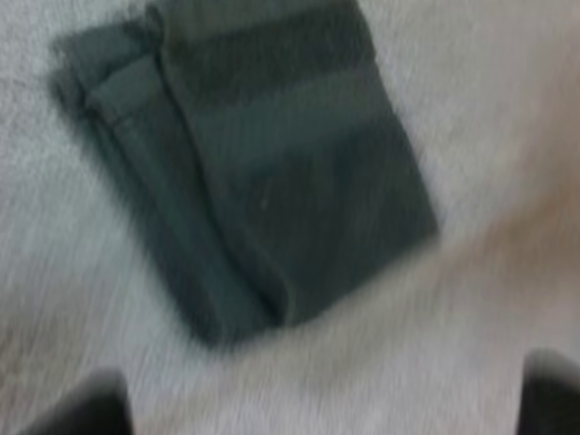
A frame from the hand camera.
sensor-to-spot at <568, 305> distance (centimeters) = 39.4
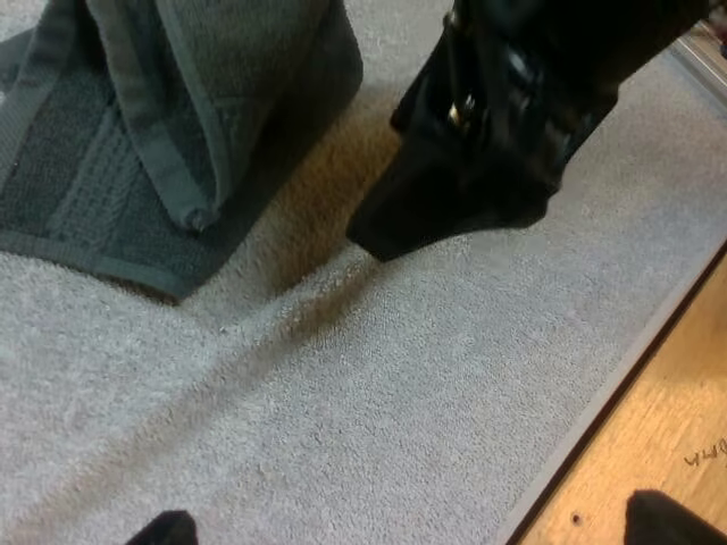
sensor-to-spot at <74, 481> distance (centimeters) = 26.7
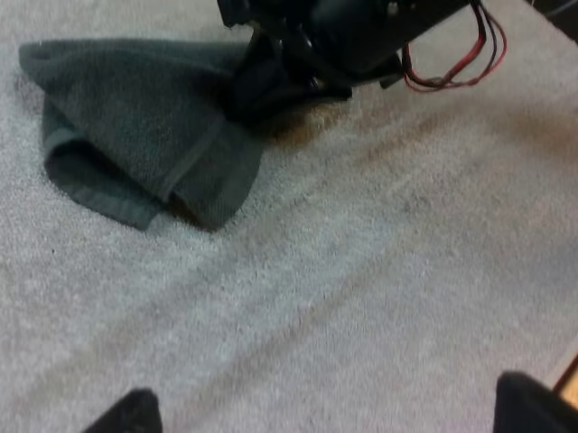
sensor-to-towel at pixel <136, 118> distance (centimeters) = 34.0
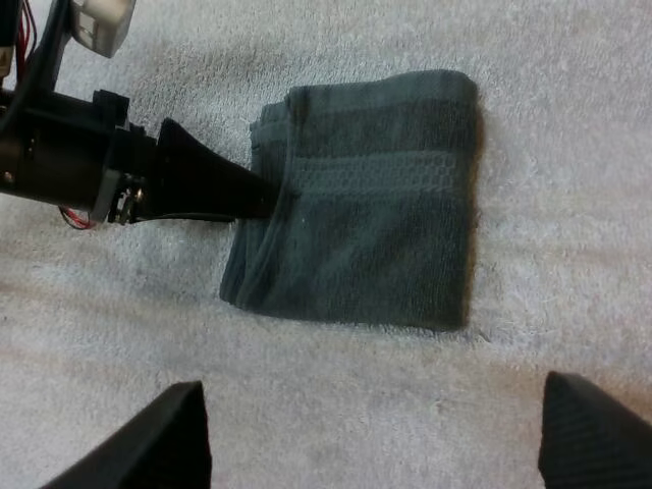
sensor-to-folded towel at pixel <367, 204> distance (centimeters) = 41.1
